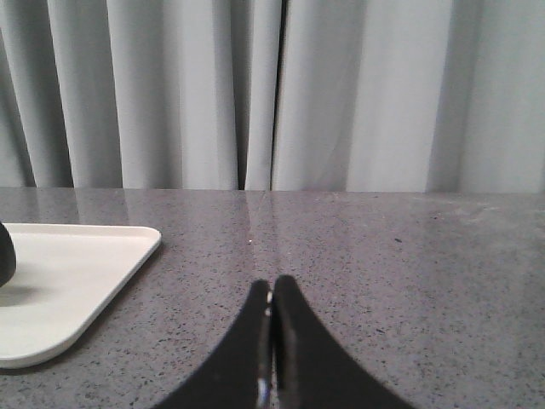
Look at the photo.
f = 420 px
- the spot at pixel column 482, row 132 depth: 64.5 cm.
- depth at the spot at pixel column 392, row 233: 48.1 cm.
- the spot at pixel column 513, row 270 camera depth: 39.0 cm.
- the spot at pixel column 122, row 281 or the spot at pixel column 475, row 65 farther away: The spot at pixel column 475, row 65.
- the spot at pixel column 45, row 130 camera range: 68.1 cm.
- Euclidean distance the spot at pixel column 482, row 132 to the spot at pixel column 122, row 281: 56.1 cm.
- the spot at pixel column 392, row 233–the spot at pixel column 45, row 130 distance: 55.9 cm.
